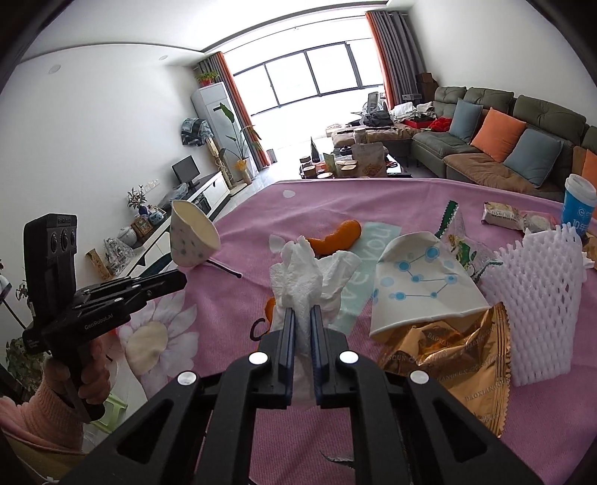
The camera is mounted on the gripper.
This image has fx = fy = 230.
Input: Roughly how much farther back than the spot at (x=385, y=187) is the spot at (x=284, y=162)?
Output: 3116 mm
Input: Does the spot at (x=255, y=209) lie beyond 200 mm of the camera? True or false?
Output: true
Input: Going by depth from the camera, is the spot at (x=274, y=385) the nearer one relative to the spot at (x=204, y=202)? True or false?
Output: true
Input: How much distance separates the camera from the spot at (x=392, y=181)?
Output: 316 mm
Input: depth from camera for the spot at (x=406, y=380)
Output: 62 mm
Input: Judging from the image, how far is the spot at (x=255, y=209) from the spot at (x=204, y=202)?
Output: 2121 mm
